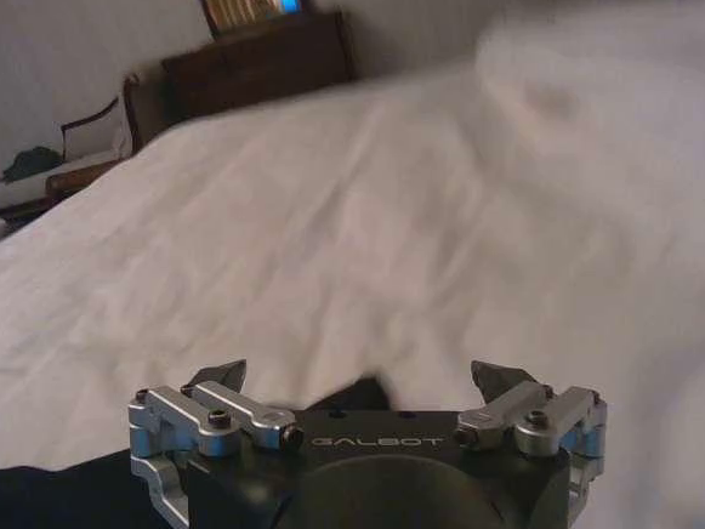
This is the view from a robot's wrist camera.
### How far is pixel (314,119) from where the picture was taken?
1.11 metres

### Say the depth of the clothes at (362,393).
0.27 metres

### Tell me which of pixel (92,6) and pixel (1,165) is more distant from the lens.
Pixel (1,165)

